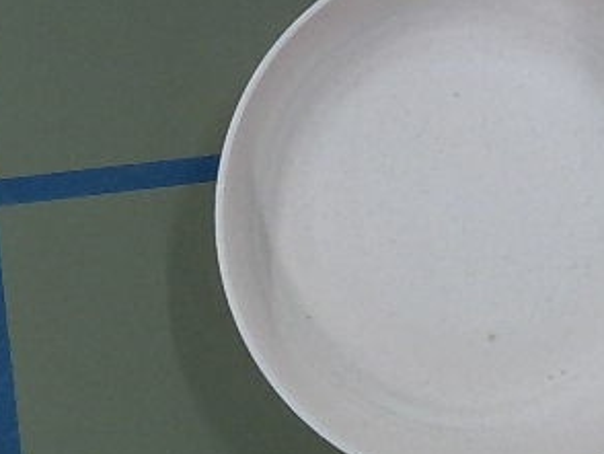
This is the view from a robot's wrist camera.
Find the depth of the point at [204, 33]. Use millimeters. 373 mm
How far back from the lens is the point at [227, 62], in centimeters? 37.3 cm
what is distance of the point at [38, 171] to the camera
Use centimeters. 36.9 cm
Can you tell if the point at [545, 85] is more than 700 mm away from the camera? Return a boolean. false
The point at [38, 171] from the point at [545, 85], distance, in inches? 7.9 in
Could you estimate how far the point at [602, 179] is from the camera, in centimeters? 37.3 cm
